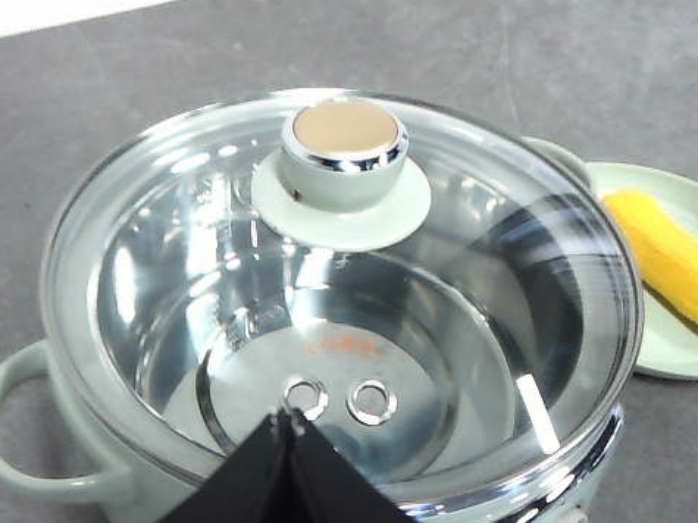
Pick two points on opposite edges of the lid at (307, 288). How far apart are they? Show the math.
True size ≈ 22.8 cm
Endpoints: (44, 265), (640, 319)
Size in the image = √((640 − 44)² + (319 − 265)²) = 598 px
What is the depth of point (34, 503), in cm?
34.8
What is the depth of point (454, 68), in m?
0.65
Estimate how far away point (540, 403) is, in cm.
23.4
